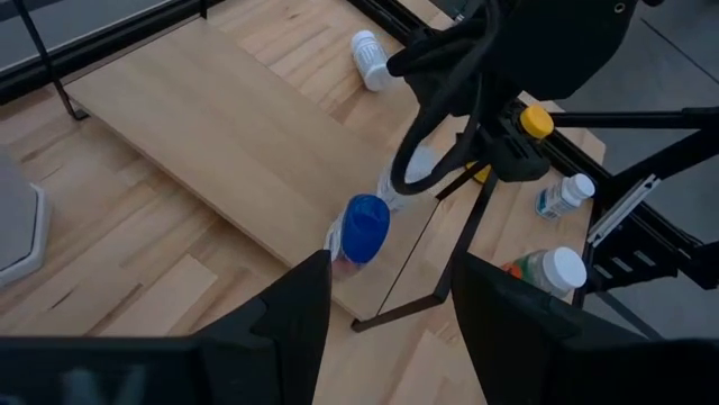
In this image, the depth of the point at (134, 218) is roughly 38.5cm.
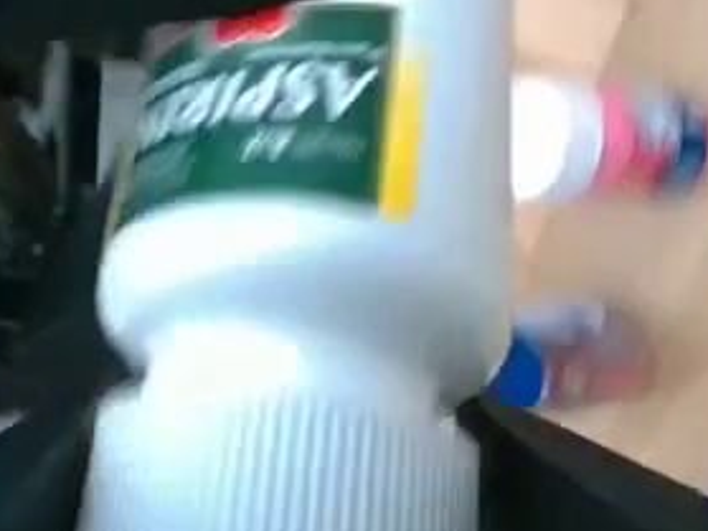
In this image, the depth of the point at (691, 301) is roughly 32.8cm.
